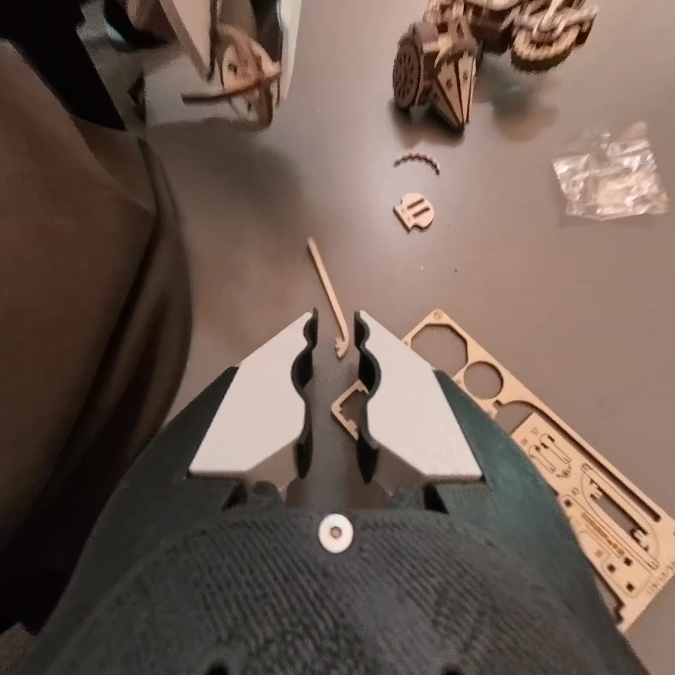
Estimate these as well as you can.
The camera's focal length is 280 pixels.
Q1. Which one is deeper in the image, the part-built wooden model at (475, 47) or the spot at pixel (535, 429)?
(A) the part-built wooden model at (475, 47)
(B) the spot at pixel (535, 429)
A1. (A) the part-built wooden model at (475, 47)

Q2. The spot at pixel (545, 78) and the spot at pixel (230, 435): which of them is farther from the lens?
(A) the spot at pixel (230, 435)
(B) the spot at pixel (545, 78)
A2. (B) the spot at pixel (545, 78)

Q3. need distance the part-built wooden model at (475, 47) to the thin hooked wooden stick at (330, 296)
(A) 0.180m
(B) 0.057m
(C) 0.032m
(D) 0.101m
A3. (A) 0.180m

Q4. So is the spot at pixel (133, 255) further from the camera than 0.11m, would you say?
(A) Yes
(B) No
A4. (A) Yes

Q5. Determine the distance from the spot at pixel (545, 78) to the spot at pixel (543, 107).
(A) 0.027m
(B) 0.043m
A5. (A) 0.027m

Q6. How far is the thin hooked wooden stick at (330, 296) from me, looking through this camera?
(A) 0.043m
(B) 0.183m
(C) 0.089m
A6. (B) 0.183m

